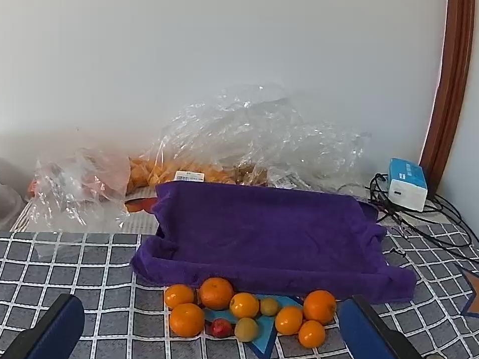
Give me the range from the camera to the purple towel @ [279, 242]. In meters, please. Leave out the unit. 0.460
How wide is the large orange @ [185, 320] from the gripper's point of view, in meters? Leave out the unit. 0.039
Say how far the purple towel @ [279, 242] is from the large orange @ [185, 320]. In meters, please. Leave out the unit. 0.207
